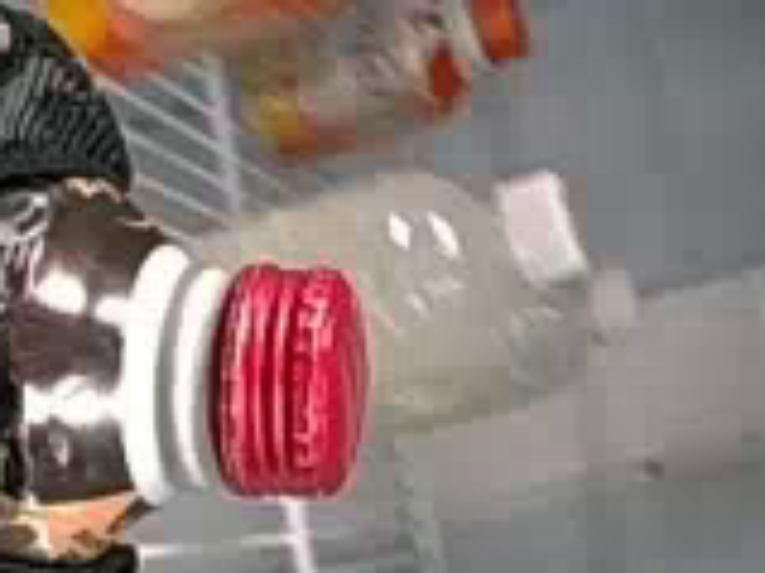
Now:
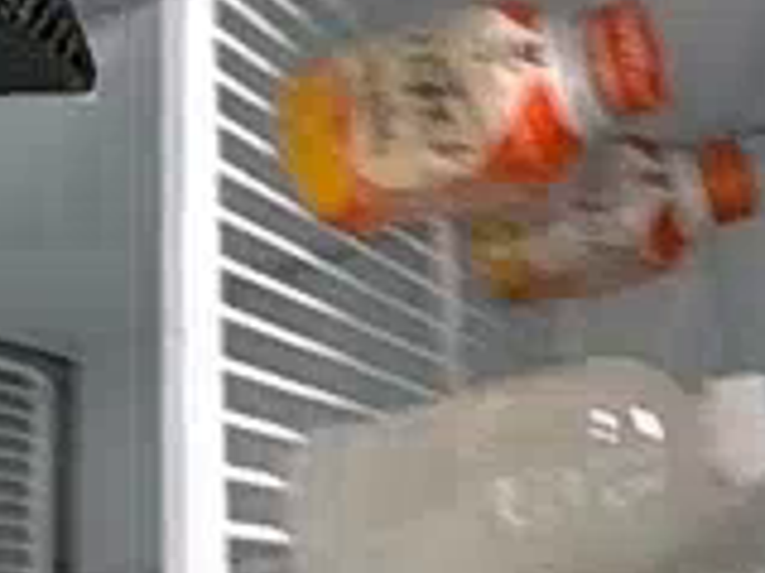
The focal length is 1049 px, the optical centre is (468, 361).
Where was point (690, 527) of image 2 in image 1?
[492, 328]
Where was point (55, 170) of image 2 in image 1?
out of view
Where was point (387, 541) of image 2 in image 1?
hidden
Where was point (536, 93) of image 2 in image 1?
out of view
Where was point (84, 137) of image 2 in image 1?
out of view
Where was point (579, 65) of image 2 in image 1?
out of view
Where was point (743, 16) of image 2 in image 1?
out of view
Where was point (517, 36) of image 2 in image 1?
out of view
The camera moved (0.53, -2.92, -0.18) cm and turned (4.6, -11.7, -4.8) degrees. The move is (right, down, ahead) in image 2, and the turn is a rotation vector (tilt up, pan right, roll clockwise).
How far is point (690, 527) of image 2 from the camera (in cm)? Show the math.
In image 1: (492, 328)
Lens distortion: small
Corrected for the turn = (492, 328) rotated by (-4.6, 11.7, 4.8) degrees = (710, 424)
Parallax in y = 424 - 527 = -103 px
Pixels from centre = 424 - 361 = 63 px
Depth = (focal length * move down - pixels from centre * move ahead) / parallax = (1049 * (-2.92) - 63 * (-0.18)) / (-103) = (-3063.08 - (-11.34)) / (-103) = -3051.74 / (-103) = 29.6 cm
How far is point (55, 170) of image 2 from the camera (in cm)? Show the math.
In image 1: out of view, so can't triangulate
Depth by eye ~ 57.6 cm
